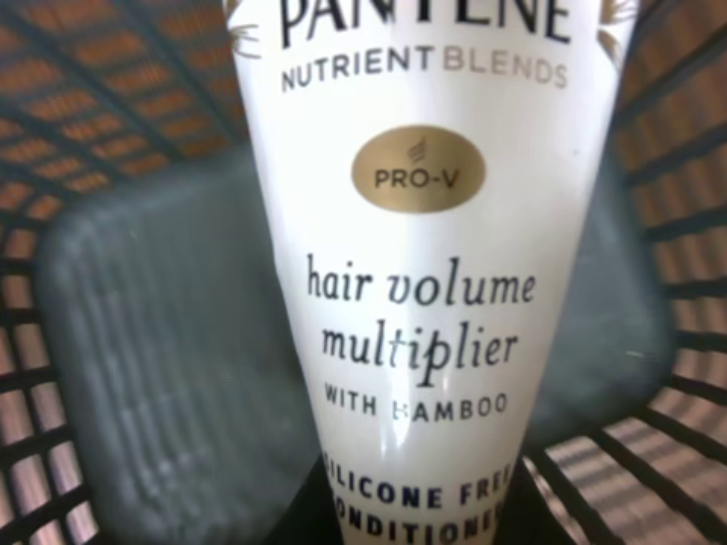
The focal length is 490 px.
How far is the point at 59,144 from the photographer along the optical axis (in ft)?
0.841

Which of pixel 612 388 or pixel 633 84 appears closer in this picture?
pixel 633 84

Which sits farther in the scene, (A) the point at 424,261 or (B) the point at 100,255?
(B) the point at 100,255

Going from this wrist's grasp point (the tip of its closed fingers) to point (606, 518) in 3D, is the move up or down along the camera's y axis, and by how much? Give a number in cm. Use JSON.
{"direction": "down", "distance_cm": 7.0}

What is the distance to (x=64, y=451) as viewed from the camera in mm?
290

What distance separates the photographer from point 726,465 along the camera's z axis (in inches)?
7.73

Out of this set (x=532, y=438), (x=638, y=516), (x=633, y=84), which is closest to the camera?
(x=638, y=516)

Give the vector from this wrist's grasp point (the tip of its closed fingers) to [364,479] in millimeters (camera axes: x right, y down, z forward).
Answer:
(-7, -9, -35)

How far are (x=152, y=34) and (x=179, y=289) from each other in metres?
0.156

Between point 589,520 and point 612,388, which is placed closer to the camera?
point 589,520

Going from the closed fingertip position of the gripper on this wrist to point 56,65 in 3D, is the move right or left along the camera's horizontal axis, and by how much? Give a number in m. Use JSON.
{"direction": "left", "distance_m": 0.130}

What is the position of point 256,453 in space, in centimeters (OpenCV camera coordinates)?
(-6.4, 11.0, 30.4)

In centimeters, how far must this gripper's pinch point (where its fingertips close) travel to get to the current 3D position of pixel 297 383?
21.9

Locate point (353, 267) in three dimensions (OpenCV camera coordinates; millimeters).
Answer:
(-1, -1, 56)

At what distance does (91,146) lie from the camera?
10.46 inches

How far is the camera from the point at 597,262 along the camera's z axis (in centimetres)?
30.1

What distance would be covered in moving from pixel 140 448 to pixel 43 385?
65 millimetres

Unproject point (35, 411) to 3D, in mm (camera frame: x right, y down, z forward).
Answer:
(-178, 76, 283)

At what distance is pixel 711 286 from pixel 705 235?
28 mm

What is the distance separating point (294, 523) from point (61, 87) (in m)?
0.227

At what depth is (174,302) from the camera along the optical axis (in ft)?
1.032

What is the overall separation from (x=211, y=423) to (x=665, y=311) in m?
0.287

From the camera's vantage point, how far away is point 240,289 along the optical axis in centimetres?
31.2

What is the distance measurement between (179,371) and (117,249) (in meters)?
0.086

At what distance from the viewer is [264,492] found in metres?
0.302

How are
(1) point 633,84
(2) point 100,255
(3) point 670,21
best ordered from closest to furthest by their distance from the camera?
(3) point 670,21, (1) point 633,84, (2) point 100,255

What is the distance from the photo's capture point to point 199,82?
0.789 ft
